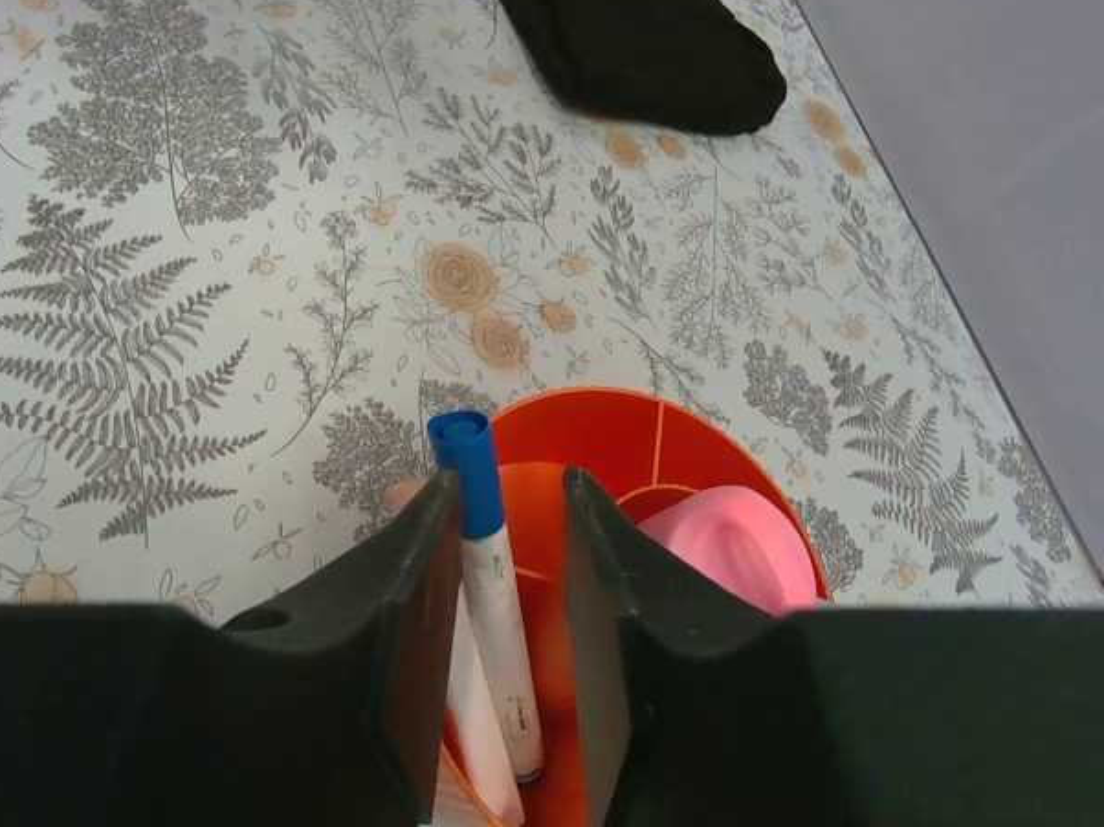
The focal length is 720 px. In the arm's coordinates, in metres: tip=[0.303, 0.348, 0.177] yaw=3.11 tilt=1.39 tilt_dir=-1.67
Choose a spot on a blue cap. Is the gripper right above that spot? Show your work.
Blue cap: pixel (463, 433)
Where the gripper would land: (369, 629)
Error right in the picture ≈ -0.006 m (as if seen from straight overhead; perspective puts the point's pixel right of the landing spot)
Error up in the picture ≈ 0.021 m
Picture right, in the arm's axes = (cos(yaw), sin(yaw)) = (cos(3.11), sin(3.11)) = (-1.000, 0.032)
Picture up, in the arm's axes = (-sin(yaw), cos(yaw)) = (-0.032, -1.000)
Move = error right × picture right + error up × picture up = -0.006 × (-1.000, 0.032) + 0.021 × (-0.032, -1.000) = (0.005, -0.021) m
New position = tip + move = (0.303, 0.348) + (0.005, -0.021) = (0.308, 0.327) m
Length of the move = √(0.005² + (-0.021)²) = 0.022 m
Lined up (within 0.02 m)? 0.022 ≥ 0.02, so no
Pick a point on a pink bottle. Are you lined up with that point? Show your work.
Pink bottle: pixel (727, 532)
Where the gripper would land: (369, 629)
Error right in the picture ≈ 0.054 m
Error up in the picture ≈ -0.002 m
Picture right, in the arm's axes = (cos(yaw), sin(yaw)) = (cos(3.11), sin(3.11)) = (-1.000, 0.032)
Picture up, in the arm's axes = (-sin(yaw), cos(yaw)) = (-0.032, -1.000)
Move = error right × picture right + error up × picture up = 0.054 × (-1.000, 0.032) + (-0.002) × (-0.032, -1.000) = (-0.054, 0.004) m
New position = tip + move = (0.303, 0.348) + (-0.054, 0.004) = (0.249, 0.352) m
Length of the move = √((-0.054)² + 0.004²) = 0.054 m
Lined up (within 0.02 m)? 0.054 ≥ 0.02, so no
